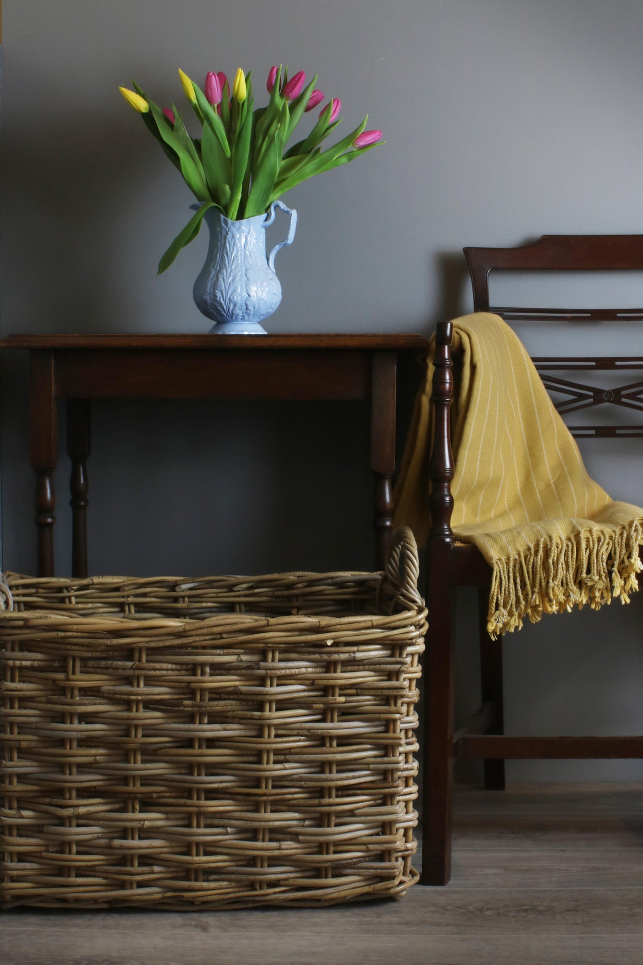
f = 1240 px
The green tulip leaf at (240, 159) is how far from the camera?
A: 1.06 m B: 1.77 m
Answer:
B: 1.77 m
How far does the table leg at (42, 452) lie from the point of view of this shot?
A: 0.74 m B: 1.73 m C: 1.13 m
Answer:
B: 1.73 m
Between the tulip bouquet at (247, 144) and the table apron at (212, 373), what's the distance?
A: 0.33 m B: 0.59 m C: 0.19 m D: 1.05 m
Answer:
A: 0.33 m
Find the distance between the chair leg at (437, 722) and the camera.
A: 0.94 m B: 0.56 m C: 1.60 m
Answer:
C: 1.60 m
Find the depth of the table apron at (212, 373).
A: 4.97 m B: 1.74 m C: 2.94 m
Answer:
B: 1.74 m
